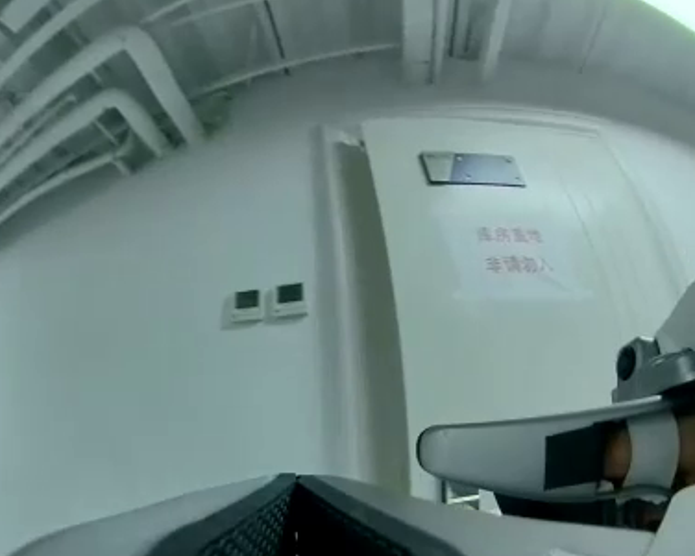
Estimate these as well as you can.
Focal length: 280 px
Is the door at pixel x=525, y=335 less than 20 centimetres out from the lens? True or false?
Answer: false
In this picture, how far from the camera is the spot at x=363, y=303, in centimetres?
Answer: 62.4 centimetres
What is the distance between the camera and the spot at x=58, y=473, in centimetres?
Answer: 41.6 centimetres
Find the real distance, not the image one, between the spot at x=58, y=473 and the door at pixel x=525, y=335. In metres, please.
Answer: 1.304 metres
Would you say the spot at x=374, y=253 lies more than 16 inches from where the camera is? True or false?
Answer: true
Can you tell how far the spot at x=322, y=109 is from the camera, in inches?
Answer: 37.6 inches
